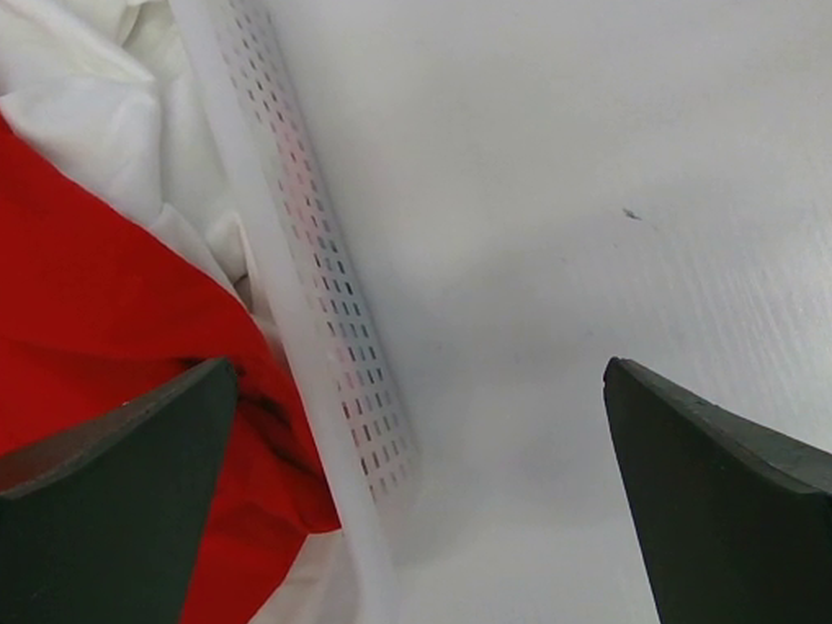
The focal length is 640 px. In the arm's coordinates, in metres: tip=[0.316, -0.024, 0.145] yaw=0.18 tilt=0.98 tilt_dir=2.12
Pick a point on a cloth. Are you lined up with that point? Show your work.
Cloth: at (48, 309)
Where the gripper would land if lowered vertically: (573, 339)
Error right in the image ≈ -0.110 m
Error up in the image ≈ 0.015 m
Image right, in the arm's axes = (cos(yaw), sin(yaw)) = (cos(0.18), sin(0.18)) = (0.984, 0.179)
Image up, in the arm's axes = (-sin(yaw), cos(yaw)) = (-0.179, 0.984)
Move = error right · image right + error up · image up = -0.110 · (0.984, 0.179) + 0.015 · (-0.179, 0.984) = (-0.111, -0.005) m
Goal = tip + move = (0.316, -0.024) + (-0.111, -0.005) = (0.205, -0.029) m
Length of the move = √((-0.111)² + (-0.005)²) = 0.111 m
Lined up (within 0.02 m)? 0.111 ≥ 0.02, so no
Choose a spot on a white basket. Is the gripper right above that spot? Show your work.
White basket: at (250, 85)
Where the gripper would land if lowered vertically: (573, 339)
Error right in the image ≈ -0.120 m
Error up in the image ≈ 0.107 m
Image right, in the arm's axes = (cos(yaw), sin(yaw)) = (cos(0.18), sin(0.18)) = (0.984, 0.179)
Image up, in the arm's axes = (-sin(yaw), cos(yaw)) = (-0.179, 0.984)
Move = error right · image right + error up · image up = -0.120 · (0.984, 0.179) + 0.107 · (-0.179, 0.984) = (-0.137, 0.084) m
Goal = tip + move = (0.316, -0.024) + (-0.137, 0.084) = (0.179, 0.060) m
Length of the move = √((-0.137)² + 0.084²) = 0.161 m
Lined up (within 0.02 m)? 0.161 ≥ 0.02, so no
